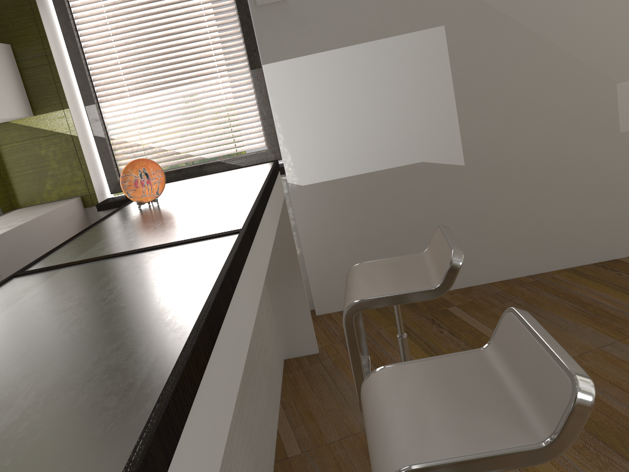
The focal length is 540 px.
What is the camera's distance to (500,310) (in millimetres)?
3202

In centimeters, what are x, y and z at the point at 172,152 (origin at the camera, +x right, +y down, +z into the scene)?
(-96, -57, 368)

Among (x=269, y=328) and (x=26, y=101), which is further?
(x=26, y=101)

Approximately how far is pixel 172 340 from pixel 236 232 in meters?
0.63

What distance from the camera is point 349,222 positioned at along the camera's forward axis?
3500 mm

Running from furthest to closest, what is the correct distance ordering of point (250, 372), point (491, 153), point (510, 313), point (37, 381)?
point (491, 153), point (250, 372), point (510, 313), point (37, 381)

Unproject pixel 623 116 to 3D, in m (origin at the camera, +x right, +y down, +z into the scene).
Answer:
(1.89, -0.73, 3.34)

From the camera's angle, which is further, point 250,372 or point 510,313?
point 250,372

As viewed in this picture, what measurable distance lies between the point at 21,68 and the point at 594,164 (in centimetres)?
360

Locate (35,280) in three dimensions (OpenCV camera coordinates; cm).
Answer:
(-71, 11, 139)

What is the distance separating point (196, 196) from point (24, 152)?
6.26ft

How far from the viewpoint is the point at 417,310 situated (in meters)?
3.44

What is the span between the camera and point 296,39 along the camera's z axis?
3.21 metres

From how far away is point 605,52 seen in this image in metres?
3.24

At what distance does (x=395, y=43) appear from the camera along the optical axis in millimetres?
3217

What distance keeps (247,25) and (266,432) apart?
2.46 m

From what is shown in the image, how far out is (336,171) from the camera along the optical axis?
341 centimetres

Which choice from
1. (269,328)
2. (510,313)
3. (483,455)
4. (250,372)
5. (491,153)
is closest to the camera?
(483,455)

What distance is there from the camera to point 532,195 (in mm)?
3463

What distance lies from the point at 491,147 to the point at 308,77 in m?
1.21

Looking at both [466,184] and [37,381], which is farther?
[466,184]

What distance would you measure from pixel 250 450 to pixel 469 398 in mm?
989

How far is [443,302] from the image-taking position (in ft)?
11.4
